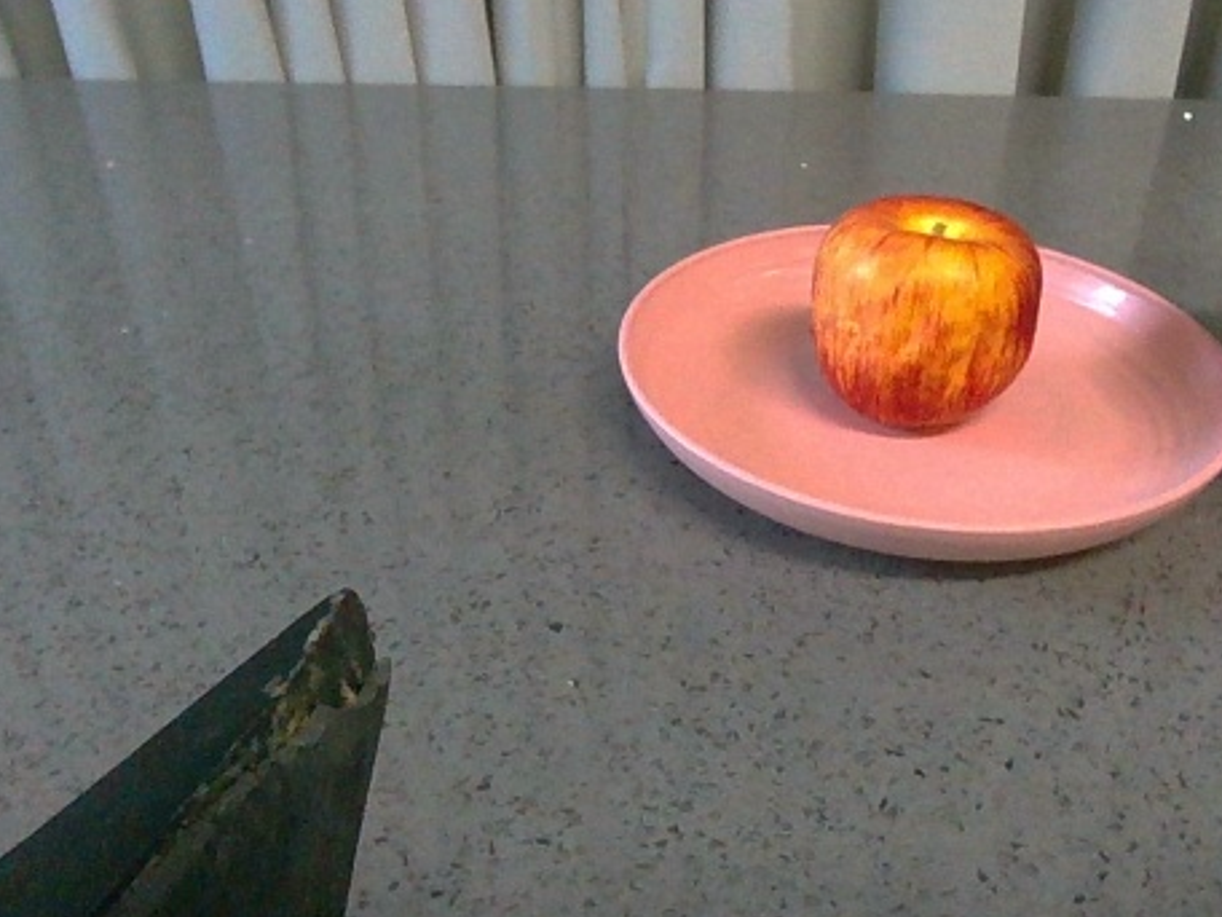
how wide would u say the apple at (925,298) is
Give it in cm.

6.6

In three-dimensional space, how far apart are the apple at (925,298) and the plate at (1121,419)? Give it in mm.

91

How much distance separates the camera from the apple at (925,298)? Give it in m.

0.300

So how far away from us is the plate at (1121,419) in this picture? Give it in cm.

34.3

